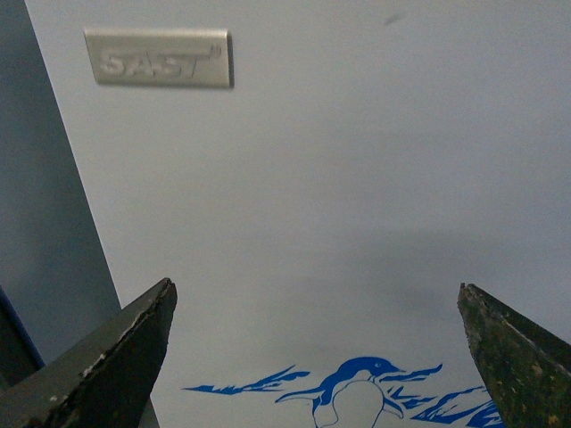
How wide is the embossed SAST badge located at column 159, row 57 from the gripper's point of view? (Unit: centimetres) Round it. Around 3 cm, I'd say.
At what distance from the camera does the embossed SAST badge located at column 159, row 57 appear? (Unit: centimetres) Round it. 19 cm from the camera.
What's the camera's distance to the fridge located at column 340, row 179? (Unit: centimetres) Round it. Estimated at 21 cm.
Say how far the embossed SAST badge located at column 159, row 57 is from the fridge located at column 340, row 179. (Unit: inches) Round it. Around 5 in.
